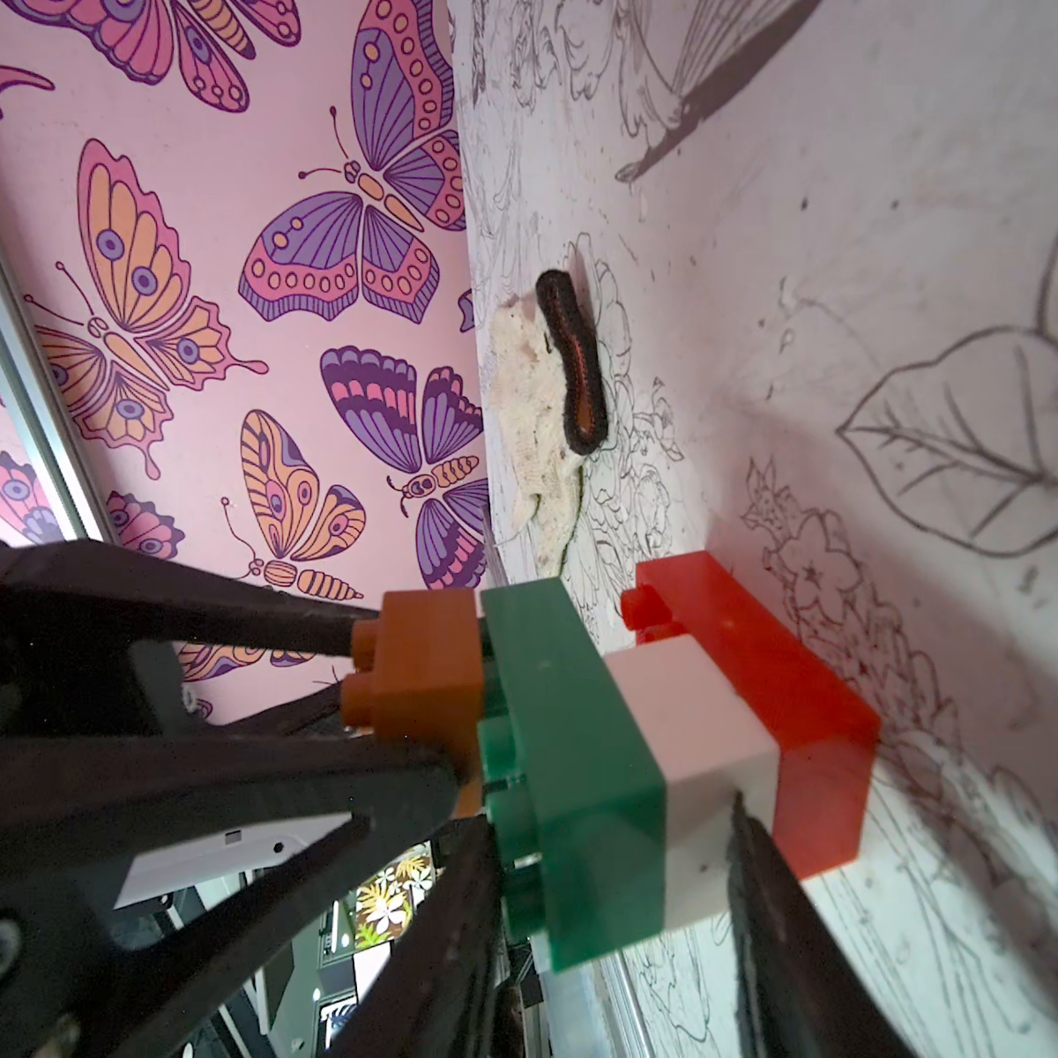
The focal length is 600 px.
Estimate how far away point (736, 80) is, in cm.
11.2
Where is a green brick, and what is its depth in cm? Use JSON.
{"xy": [571, 734], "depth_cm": 9.5}
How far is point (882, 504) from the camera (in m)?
0.09
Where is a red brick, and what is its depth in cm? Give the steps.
Pixel: (781, 668)
Endpoints: (676, 557), (861, 830)
Span in the image = sqrt((861 - 676)^2 + (830 - 557)^2) = 330 px
Actual span: about 6.5 cm
Depth = focal length * actual span / span in the image = 600 * 6.5 / 330 = 11.8 cm
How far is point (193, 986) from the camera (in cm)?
9.7
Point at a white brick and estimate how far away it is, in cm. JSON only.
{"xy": [689, 723], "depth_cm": 9.7}
